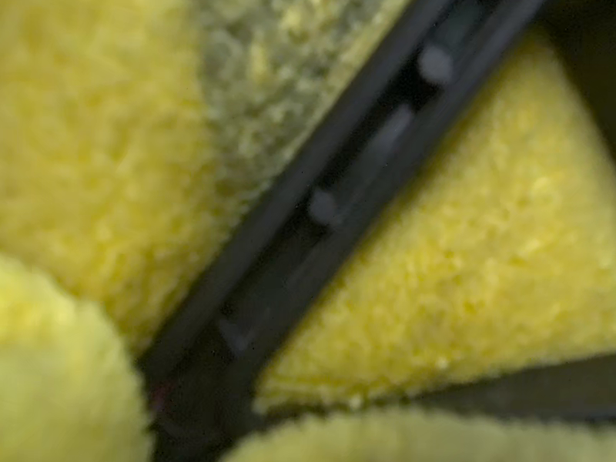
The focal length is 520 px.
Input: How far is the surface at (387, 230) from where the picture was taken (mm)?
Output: 58 millimeters
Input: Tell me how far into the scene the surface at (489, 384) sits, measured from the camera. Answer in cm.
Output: 6.0 centimeters
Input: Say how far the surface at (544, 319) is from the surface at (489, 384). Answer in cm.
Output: 1.0 centimeters
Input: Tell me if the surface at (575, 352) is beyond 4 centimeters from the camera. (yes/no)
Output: yes
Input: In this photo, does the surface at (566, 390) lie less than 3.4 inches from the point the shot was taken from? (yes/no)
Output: yes
